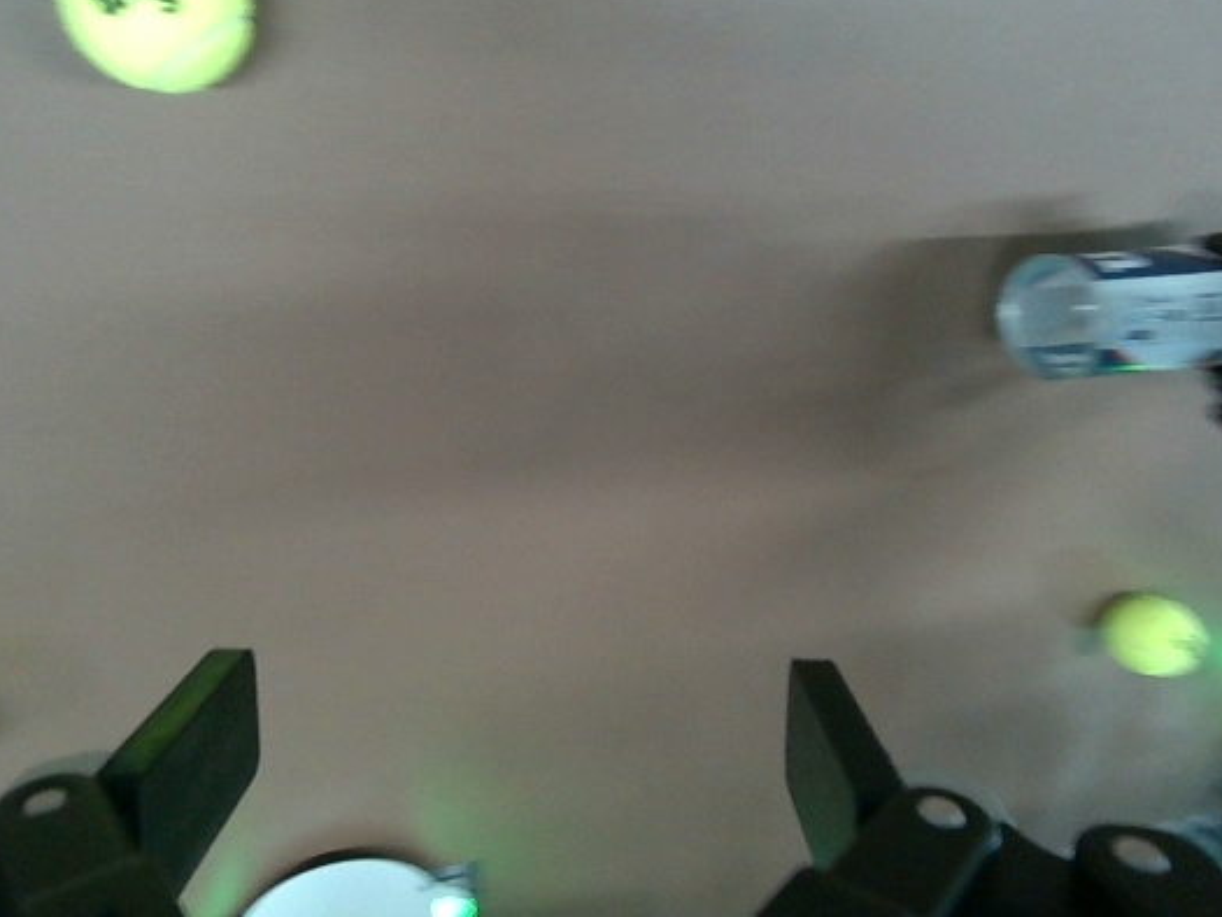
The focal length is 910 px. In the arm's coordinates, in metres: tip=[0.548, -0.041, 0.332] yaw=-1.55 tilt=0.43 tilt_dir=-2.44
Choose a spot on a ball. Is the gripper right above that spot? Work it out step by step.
Ball: at (157, 8)
Going straight down, the gripper lands at: (372, 233)
Gap right in the image ≈ -0.074 m
Gap up in the image ≈ 0.112 m
Image right, in the arm's axes = (cos(yaw), sin(yaw)) = (cos(-1.55), sin(-1.55)) = (0.021, -1.000)
Image up, in the arm's axes = (-sin(yaw), cos(yaw)) = (1.000, 0.021)
Move = gap right × image right + gap up × image up = -0.074 × (0.021, -1.000) + 0.112 × (1.000, 0.021) = (0.110, 0.076) m
Goal = tip + move = (0.548, -0.041) + (0.110, 0.076) = (0.658, 0.035) m
Distance to move = √(0.110² + 0.076²) = 0.134 m
Lined up (within 0.02 m)? 0.134 ≥ 0.02, so no
